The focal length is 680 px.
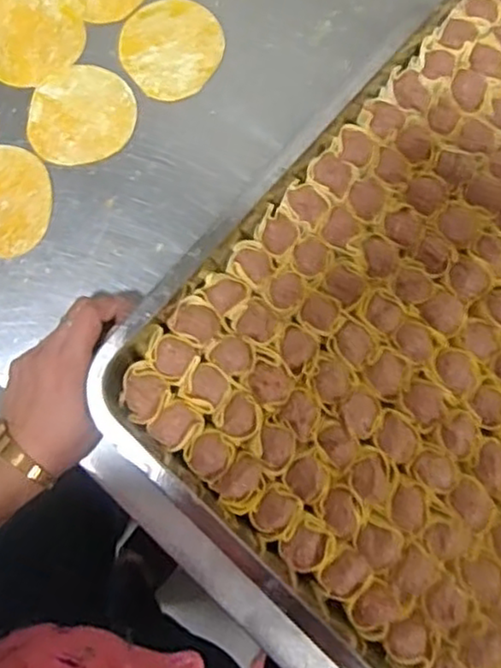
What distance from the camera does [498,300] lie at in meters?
0.492

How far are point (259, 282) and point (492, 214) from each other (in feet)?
0.566

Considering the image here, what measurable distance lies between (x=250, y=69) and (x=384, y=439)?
0.282 m

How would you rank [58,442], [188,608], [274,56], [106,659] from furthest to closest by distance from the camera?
[188,608] → [274,56] → [58,442] → [106,659]

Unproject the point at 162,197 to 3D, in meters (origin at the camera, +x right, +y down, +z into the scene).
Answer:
(-0.066, -0.104, 0.500)

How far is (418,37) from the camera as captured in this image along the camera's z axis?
490mm

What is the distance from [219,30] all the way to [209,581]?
39.9cm

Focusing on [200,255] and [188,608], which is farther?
[188,608]

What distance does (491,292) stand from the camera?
0.490 meters

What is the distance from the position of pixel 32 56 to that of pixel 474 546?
46.4 centimetres

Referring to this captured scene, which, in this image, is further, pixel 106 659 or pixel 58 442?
pixel 58 442

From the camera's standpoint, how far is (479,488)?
1.587 ft

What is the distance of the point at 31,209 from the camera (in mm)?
489

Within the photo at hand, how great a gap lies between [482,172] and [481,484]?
0.210 metres

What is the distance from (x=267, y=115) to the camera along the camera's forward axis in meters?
0.497

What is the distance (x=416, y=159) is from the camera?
0.487 meters

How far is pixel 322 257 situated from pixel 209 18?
211 mm

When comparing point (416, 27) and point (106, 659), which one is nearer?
point (106, 659)

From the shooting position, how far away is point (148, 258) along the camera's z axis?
0.496m

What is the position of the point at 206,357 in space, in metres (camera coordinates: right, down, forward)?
(-0.031, 0.014, 0.467)

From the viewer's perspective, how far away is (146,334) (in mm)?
468

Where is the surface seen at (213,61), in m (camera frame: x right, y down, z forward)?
(-0.028, -0.214, 0.504)

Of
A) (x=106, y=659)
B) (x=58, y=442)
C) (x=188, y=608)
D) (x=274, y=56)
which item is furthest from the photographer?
(x=188, y=608)
